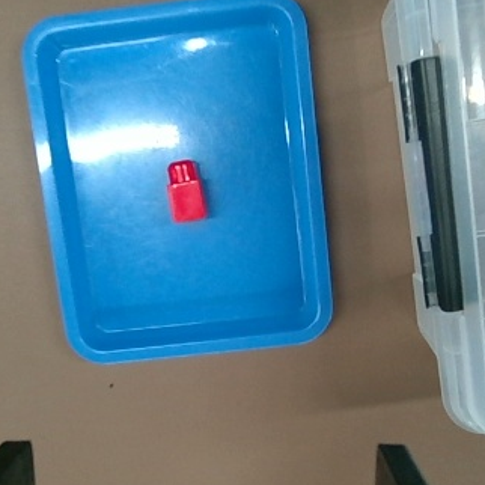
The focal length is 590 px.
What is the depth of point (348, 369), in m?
0.608
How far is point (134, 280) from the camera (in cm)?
59.6
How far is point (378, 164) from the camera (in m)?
0.577
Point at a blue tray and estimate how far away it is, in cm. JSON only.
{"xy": [151, 86], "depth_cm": 56.6}
